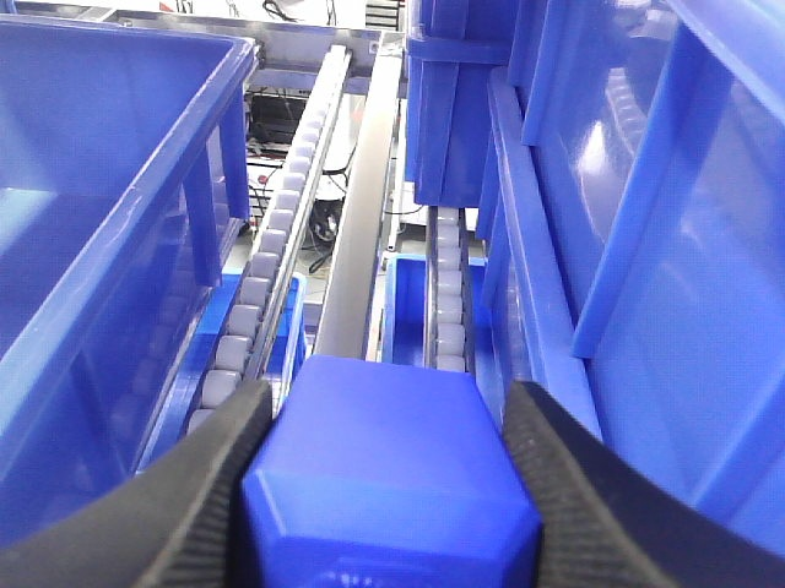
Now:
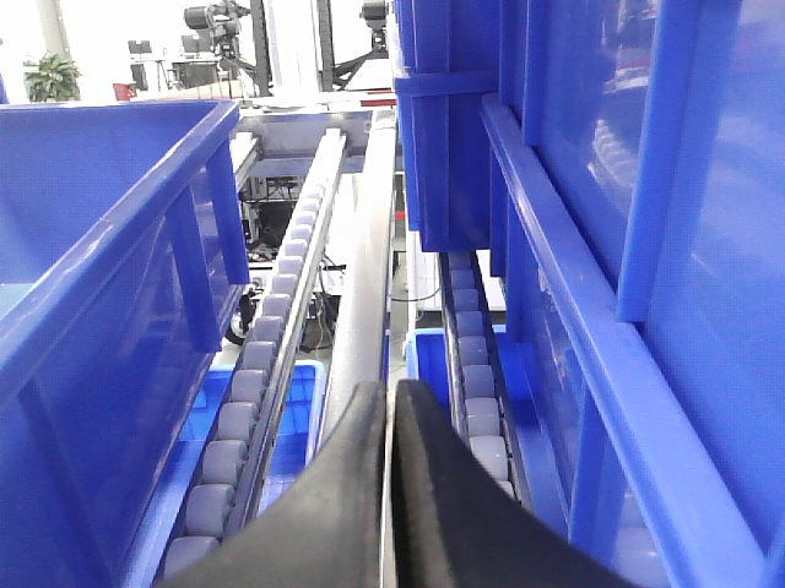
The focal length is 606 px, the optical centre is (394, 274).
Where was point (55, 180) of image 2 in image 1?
[67, 98]
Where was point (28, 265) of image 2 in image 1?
[36, 173]
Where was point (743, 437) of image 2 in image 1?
hidden
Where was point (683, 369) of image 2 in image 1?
[610, 413]
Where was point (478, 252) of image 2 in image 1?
[467, 210]
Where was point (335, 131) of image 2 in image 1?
[340, 49]
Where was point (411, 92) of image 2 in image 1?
[423, 56]
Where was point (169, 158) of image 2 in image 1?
[189, 114]
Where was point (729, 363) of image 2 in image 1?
[640, 428]
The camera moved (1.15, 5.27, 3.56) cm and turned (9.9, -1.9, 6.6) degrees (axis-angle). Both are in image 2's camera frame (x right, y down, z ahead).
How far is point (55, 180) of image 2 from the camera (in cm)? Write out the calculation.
Same point in image 1: (67, 98)
Lens distortion: small
With the camera's turn undone = (67, 98) rotated by (-9.9, 1.9, -6.6) degrees = (90, 244)
Parallax in y = 244 − 180 = 64 px
Pixels from centre = 244 − 274 = -30 px
Depth = (focal length × move down − pixels from centre × move ahead) / parallax = (606 × 5.27 − (-30) × 3.56) / 64 = (3193.62 − (-106.8)) / 64 = 3300.42 / 64 = 51.6 cm
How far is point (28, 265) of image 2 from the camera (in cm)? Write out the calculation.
Same point in image 1: (36, 173)
Lens distortion: small
With the camera's turn undone = (36, 173) rotated by (-9.9, 1.9, -6.6) degrees = (62, 319)
Parallax in y = 319 − 265 = 54 px
Pixels from centre = 319 − 274 = 45 px
Depth = (focal length × move down − pixels from centre × move ahead) / parallax = (606 × 5.27 − 45 × 3.56) / 54 = (3193.62 − 160.2) / 54 = 3033.42 / 54 = 56.2 cm
